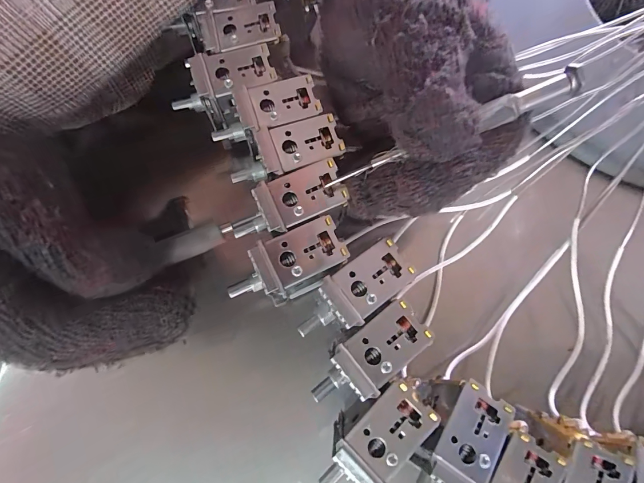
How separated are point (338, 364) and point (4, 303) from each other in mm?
117

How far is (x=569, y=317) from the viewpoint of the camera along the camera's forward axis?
0.21 m

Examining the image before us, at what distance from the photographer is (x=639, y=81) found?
164 millimetres

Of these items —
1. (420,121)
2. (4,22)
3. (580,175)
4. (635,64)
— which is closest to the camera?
(420,121)

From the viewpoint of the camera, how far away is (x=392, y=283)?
145mm

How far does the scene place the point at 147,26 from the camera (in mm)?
163

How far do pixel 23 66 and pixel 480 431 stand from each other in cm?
23.4

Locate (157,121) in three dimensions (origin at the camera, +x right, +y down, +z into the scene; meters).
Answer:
(-0.118, -0.086, 0.251)

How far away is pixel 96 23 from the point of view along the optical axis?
0.15 m

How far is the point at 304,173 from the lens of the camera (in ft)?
0.50

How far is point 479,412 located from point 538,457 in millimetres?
24

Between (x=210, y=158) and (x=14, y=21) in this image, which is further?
(x=210, y=158)

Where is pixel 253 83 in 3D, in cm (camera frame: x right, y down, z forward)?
(-3.3, -7.5, 16.7)

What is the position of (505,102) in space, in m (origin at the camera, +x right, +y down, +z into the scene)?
(0.066, -0.050, 0.126)

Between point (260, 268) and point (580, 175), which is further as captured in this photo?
point (580, 175)

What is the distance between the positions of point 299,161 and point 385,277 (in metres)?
0.06

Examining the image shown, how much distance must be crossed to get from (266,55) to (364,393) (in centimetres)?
15.8

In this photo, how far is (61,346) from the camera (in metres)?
0.12

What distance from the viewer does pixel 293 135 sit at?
16.0cm

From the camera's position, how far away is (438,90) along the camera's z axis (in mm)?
112

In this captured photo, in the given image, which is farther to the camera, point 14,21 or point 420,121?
point 14,21

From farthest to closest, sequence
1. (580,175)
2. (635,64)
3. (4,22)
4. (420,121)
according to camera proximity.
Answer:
(580,175) → (635,64) → (4,22) → (420,121)
